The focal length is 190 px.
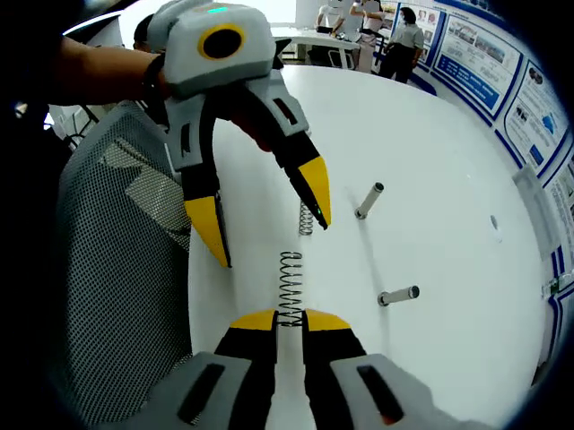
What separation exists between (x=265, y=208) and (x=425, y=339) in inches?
10.34

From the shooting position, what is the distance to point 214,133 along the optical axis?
295 millimetres

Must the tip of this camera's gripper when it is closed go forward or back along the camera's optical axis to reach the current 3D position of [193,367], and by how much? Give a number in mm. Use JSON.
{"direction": "back", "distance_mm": 82}

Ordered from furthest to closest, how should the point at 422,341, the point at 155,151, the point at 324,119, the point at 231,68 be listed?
1. the point at 324,119
2. the point at 155,151
3. the point at 422,341
4. the point at 231,68

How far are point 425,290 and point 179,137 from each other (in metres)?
0.292

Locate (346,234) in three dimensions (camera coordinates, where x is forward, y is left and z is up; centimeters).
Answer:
(21.4, -6.5, -1.5)

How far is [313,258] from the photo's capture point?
200 mm

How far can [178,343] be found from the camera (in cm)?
16.3

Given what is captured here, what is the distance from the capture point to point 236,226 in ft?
0.701

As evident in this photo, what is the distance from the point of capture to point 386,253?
204 mm

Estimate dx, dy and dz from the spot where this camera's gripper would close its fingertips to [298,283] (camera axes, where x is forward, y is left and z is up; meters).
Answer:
(0.058, -0.004, -0.001)

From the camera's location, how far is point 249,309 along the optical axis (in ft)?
0.563

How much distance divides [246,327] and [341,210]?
0.596 ft

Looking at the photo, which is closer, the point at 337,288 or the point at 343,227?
the point at 337,288

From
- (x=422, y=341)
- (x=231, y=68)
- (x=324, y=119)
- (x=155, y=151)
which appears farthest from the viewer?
(x=324, y=119)

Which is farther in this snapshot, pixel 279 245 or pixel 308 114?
pixel 308 114

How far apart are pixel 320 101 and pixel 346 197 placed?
0.887 ft

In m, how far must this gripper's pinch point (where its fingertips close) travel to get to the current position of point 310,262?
0.076

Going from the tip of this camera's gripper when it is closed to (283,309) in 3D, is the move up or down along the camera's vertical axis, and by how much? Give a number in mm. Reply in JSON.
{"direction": "down", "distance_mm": 25}

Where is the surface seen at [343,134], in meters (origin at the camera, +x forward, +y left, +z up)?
(0.303, -0.093, 0.155)

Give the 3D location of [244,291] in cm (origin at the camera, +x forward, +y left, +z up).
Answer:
(18.0, 4.7, -7.1)

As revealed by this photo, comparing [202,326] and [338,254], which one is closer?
[202,326]

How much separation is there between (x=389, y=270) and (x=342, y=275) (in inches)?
2.39

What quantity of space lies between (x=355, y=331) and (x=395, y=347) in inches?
2.23

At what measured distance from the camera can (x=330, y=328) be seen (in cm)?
8.1

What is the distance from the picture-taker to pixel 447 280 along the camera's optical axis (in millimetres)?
187

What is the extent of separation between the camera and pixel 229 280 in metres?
0.184
